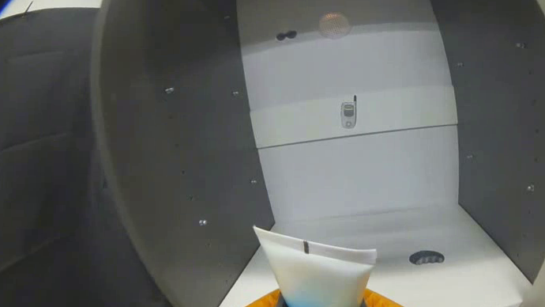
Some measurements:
> At which pixel can you see the light back panel, and how far away, in cm? Answer in JSON.
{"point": [358, 169], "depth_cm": 40.1}
> Can you see a mobile phone? Answer in JSON.
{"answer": true}
> Can you tell how far the tube is from the camera? I need it in cm. Answer in JSON.
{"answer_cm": 9.4}
